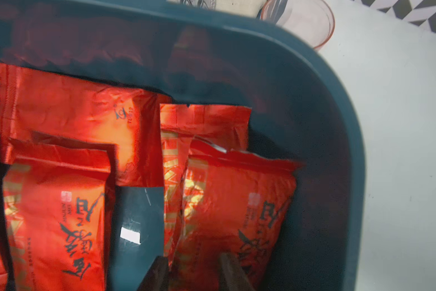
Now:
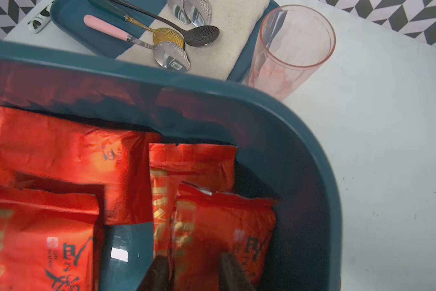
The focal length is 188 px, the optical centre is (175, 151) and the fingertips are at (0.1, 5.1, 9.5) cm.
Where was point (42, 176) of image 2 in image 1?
[58, 135]
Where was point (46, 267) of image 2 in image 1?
[60, 221]
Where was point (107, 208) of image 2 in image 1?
[119, 169]
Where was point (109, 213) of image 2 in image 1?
[121, 173]
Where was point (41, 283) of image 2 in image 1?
[56, 236]
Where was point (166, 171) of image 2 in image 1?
[177, 134]
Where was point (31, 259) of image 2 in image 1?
[47, 212]
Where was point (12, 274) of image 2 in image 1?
[29, 226]
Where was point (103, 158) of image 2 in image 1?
[115, 117]
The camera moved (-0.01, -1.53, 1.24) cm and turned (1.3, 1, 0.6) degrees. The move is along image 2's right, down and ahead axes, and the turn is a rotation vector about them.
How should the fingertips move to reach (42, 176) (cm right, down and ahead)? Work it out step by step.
Same point in image 1: (58, 135)
Lens distortion: small, but non-square pixels can throw off triangulation
Depth ≈ 10.7 cm
Right of the camera = (x - centre x) * depth / focal length = (42 - 175) * 10.7 / 188 = -7.6 cm
Down from the camera = (y - centre y) * depth / focal length = (176 - 151) * 10.7 / 188 = 1.4 cm
Offset = (right, down, depth) - fingertips = (-7.6, 1.4, 10.7) - (0.1, 5.1, 9.5) = (-7.7, -3.7, 1.2) cm
If I closed now, would that point be between the fingertips? no
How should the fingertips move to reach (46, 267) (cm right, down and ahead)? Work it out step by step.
Same point in image 1: (60, 221)
Lens distortion: small
Corrected for the turn = (60, 221) rotated by (-1.3, -1, -0.6) degrees = (55, 228)
Parallax in y = 228 - 267 = -39 px
Pixels from centre = 228 - 151 = 77 px
Depth = (focal length * move down - pixels from centre * move ahead) / parallax = (188 * (-1.53) - 77 * 1.24) / (-39) = (-287.64 - 95.48) / (-39) = -383.12 / (-39) = 9.8 cm
Right of the camera ≈ -6.9 cm
Down from the camera ≈ 5.7 cm
Offset = (right, down, depth) - fingertips = (-6.9, 5.7, 9.8) - (0.1, 5.1, 9.5) = (-7.0, 0.6, 0.3) cm
If I closed now, would that point be between the fingertips? no
